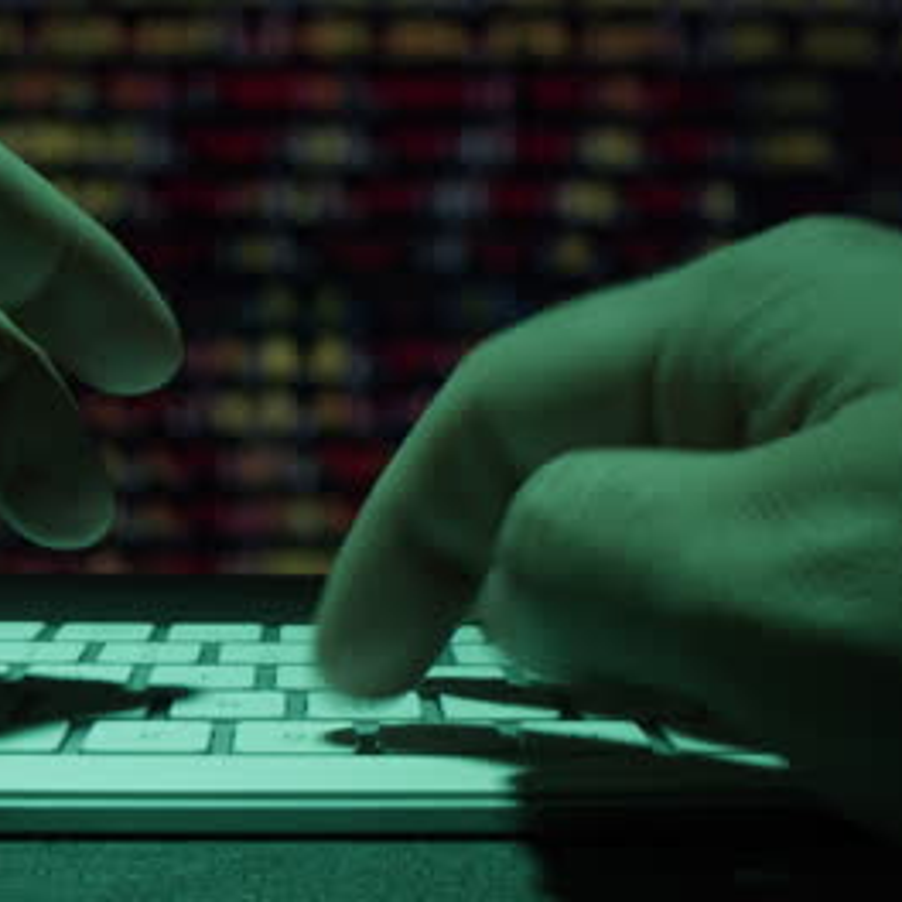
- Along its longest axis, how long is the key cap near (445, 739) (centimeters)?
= 1.8
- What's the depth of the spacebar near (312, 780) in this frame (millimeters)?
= 248
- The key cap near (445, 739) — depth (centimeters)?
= 26.7
